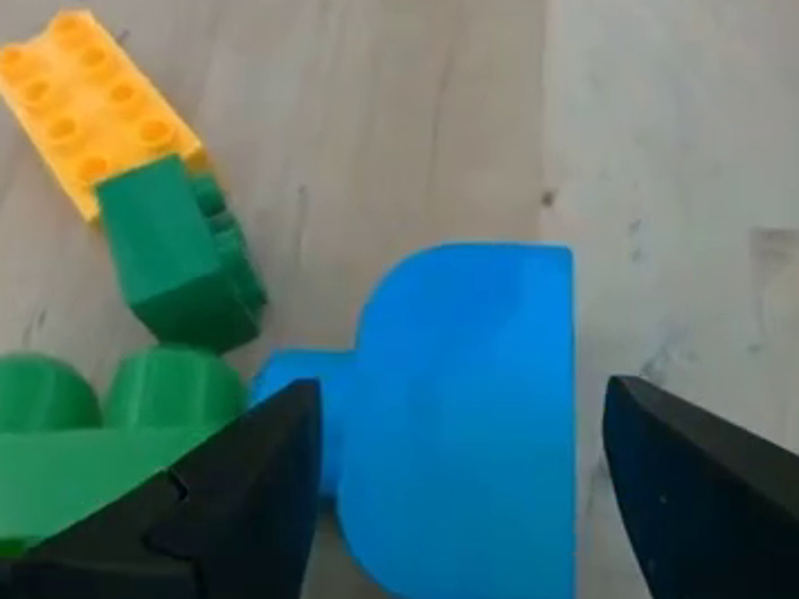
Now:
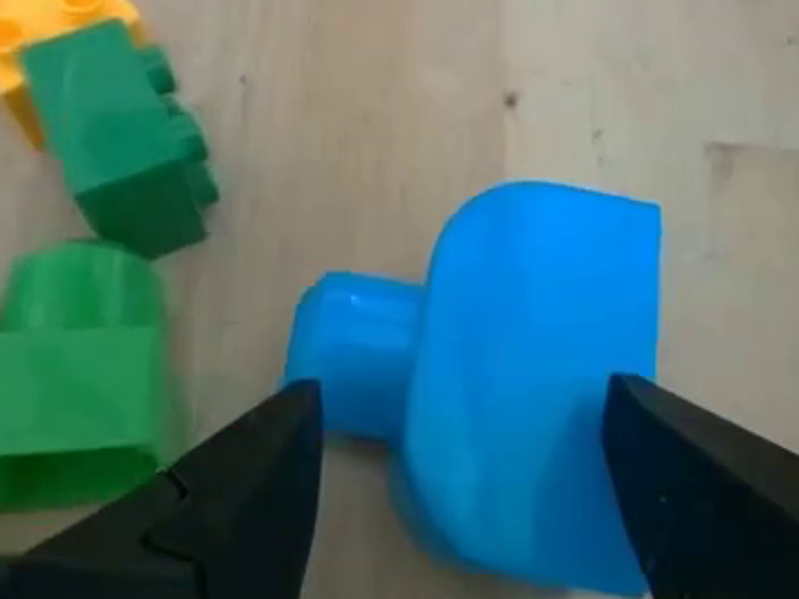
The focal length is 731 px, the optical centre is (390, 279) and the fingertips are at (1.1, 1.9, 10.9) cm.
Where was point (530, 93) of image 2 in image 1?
[566, 190]
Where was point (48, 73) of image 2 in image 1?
[114, 203]
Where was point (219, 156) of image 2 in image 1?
[270, 261]
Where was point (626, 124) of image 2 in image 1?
[667, 215]
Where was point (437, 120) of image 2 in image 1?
[475, 220]
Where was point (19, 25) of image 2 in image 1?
[104, 161]
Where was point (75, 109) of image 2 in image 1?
[133, 232]
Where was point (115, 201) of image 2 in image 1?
[166, 309]
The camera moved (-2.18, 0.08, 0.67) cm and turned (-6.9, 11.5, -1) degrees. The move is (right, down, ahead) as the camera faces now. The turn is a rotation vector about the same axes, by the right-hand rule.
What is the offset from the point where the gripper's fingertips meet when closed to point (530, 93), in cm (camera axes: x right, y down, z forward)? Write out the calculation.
Match in image 1: (566, 190)
Lens distortion: small
Corrected for the turn = (566, 190) rotated by (6.9, -11.5, 1) degrees = (420, 104)
Disparity in x = 420 - 530 = -110 px
Pixels from centre = 420 - 390 = 30 px
Depth = (focal length · move right - pixels from centre · move ahead) / disparity = (731 · (-2.18) - 30 · 0.67) / (-110) = (-1593.58 - 20.1) / (-110) = -1613.68 / (-110) = 14.7 cm
Right of the camera = (x - centre x) · depth / focal length = (530 - 390) · 14.7 / 731 = 2.8 cm
Down from the camera = (y - centre y) · depth / focal length = (93 - 279) · 14.7 / 731 = -3.7 cm
Offset = (right, down, depth) - fingertips = (2.8, -3.7, 14.7) - (1.1, 1.9, 10.9) = (1.7, -5.6, 3.8) cm
Between the fingers? no
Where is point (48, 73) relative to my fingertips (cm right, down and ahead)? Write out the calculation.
Match in image 1: (114, 203)
Lens distortion: small
Corrected for the turn = (114, 203) rotated by (6.9, -11.5, 1) degrees = (-76, 92)
Disparity in x = -76 - 48 = -124 px
Pixels from centre = -76 - 390 = -466 px
Depth = (focal length · move right - pixels from centre · move ahead) / disparity = (731 · (-2.18) - (-466) · 0.67) / (-124) = (-1593.58 - (-312.22)) / (-124) = -1281.36 / (-124) = 10.3 cm
Right of the camera = (x - centre x) · depth / focal length = (48 - 390) · 10.3 / 731 = -4.8 cm
Down from the camera = (y - centre y) · depth / focal length = (73 - 279) · 10.3 / 731 = -2.9 cm
Offset = (right, down, depth) - fingertips = (-4.8, -2.9, 10.3) - (1.1, 1.9, 10.9) = (-5.9, -4.8, -0.6) cm
Between the fingers? no
